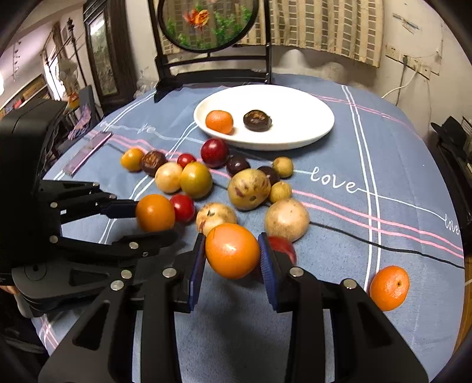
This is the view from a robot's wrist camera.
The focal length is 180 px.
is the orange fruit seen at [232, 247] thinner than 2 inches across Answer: Yes
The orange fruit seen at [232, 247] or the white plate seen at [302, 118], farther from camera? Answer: white plate
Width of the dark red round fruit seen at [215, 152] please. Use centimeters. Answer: 3.8
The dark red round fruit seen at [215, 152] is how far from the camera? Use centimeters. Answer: 23.0
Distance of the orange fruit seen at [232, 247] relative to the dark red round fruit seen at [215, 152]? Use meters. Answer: 0.156
